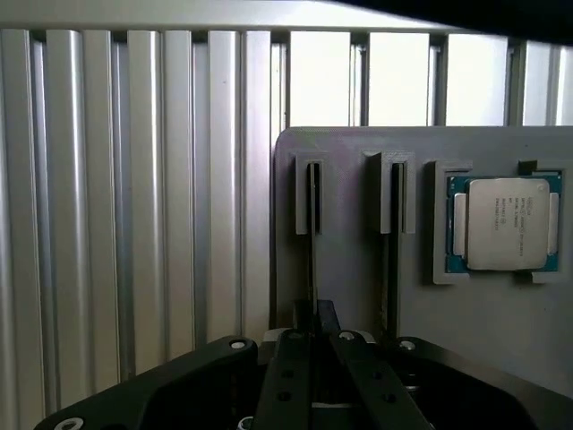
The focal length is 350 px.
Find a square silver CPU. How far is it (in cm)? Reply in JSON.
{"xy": [508, 208], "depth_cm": 15.8}
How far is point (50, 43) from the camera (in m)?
0.174
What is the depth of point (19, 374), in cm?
18.3
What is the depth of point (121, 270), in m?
0.184
